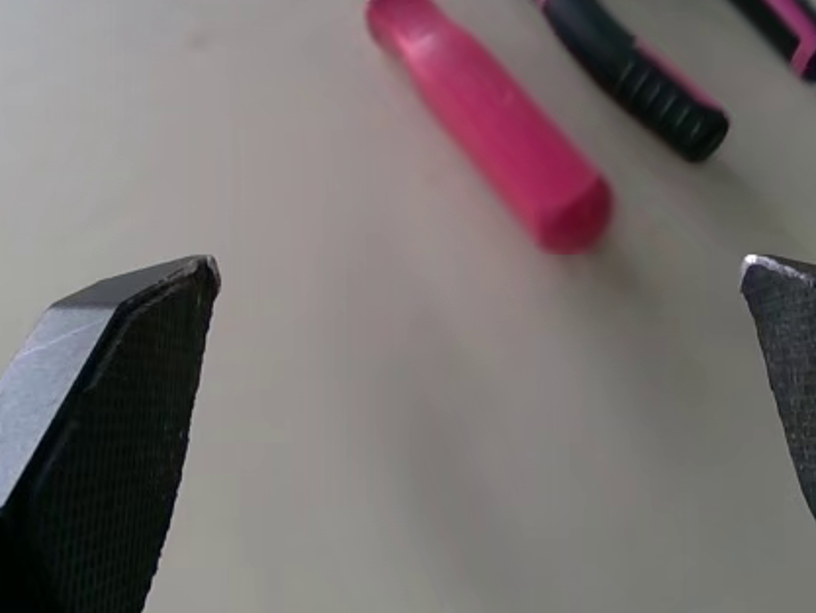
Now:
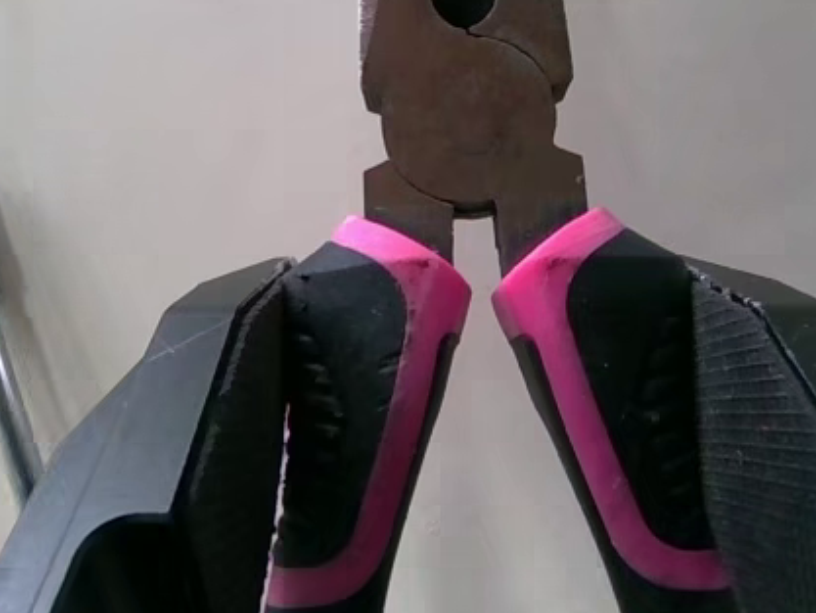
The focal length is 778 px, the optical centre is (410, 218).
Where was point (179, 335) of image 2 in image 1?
on the gripper
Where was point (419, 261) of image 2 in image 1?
moved
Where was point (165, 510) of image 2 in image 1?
on the gripper
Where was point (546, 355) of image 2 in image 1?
moved
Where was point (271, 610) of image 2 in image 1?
on the gripper
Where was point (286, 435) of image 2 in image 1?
on the gripper
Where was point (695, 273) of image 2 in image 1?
on the gripper
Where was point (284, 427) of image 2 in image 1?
on the gripper
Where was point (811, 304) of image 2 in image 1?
on the gripper
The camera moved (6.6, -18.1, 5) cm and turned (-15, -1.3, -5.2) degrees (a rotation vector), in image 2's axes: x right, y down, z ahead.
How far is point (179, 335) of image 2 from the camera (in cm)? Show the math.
Match in image 1: it moves with the camera, so can't triangulate
Depth ≈ 6.8 cm
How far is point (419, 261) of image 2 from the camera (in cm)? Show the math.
Match in image 1: it moved, so can't triangulate
Depth ≈ 8.1 cm
